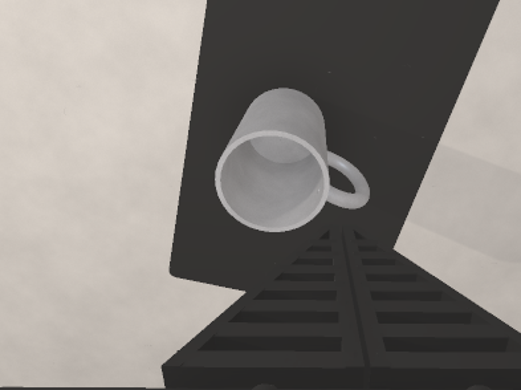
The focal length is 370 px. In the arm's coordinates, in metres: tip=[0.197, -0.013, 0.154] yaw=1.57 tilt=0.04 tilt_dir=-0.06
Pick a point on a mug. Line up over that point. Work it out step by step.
Mug: pixel (281, 167)
Spot straight below the gripper: (324, 95)
Error right in the picture ≈ -0.034 m
Error up in the picture ≈ -0.057 m
Picture right, in the arm's axes = (cos(yaw), sin(yaw)) = (cos(1.57), sin(1.57)) = (0.001, 1.000)
Picture up, in the arm's axes = (-sin(yaw), cos(yaw)) = (-1.000, 0.001)
Move = error right × picture right + error up × picture up = -0.034 × (0.001, 1.000) + (-0.057) × (-1.000, 0.001) = (0.057, -0.034) m
Goal = tip + move = (0.197, -0.013) + (0.057, -0.034) = (0.254, -0.047) m
Length of the move = √(0.057² + (-0.034)²) = 0.066 m
Lined up before moving (within 0.02 m)? 0.066 ≥ 0.02, so no
